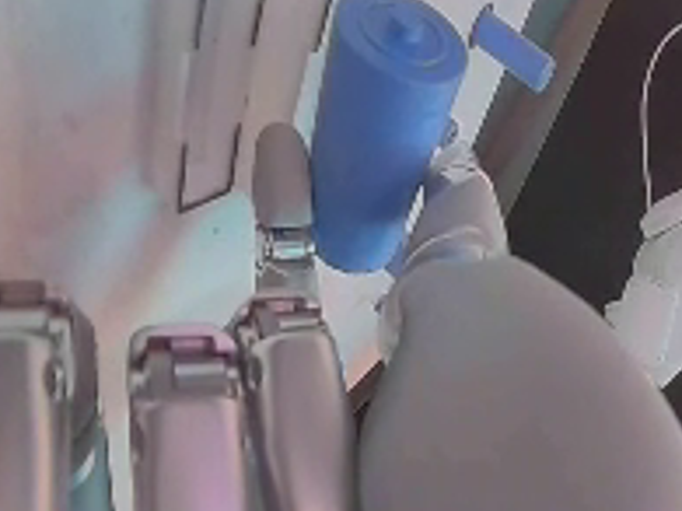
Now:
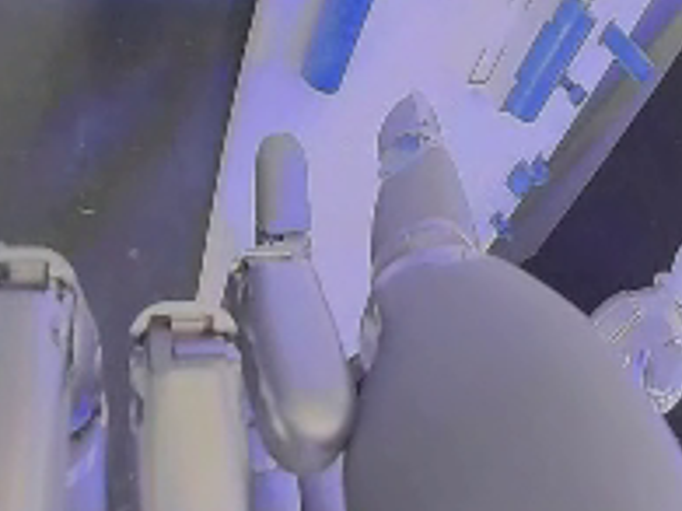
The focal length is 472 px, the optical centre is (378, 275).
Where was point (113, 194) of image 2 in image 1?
out of view
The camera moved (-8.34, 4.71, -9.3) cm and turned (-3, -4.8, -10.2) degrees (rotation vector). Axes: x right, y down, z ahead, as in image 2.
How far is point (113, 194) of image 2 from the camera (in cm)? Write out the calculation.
Match in image 1: out of view, so can't triangulate
Depth ≈ 14.1 cm
